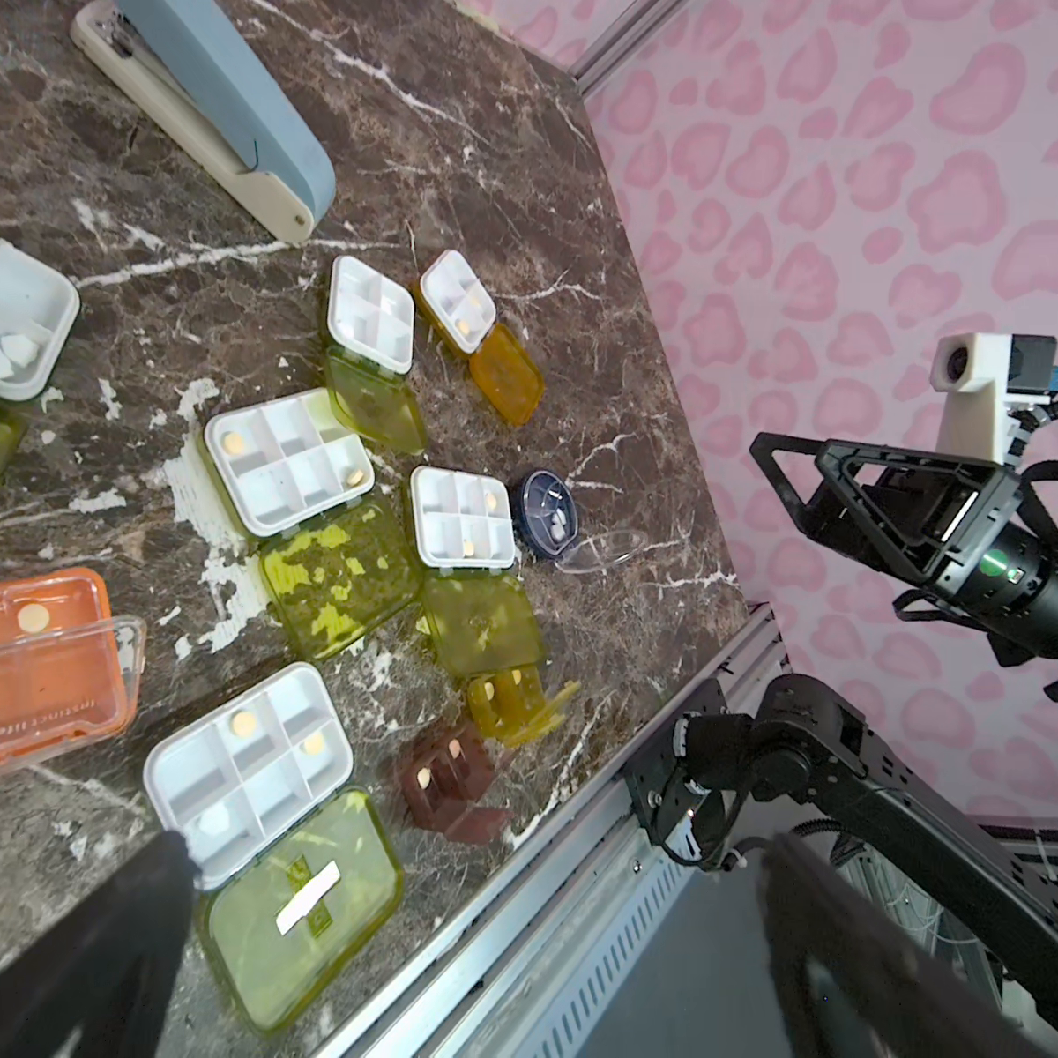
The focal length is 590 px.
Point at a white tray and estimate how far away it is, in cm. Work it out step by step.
Position in the image: (231, 787)
Edges: (217, 709), (289, 827)
Apparent span = sqrt((289 - 217)^2 + (827 - 709)^2) = 138 px
True span ≈ 6.5 cm
Depth = focal length * true span / apparent span = 590 * 6.5 / 138 = 27.8 cm
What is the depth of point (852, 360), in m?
0.711
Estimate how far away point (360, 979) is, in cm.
31.6
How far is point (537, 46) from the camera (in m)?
0.749
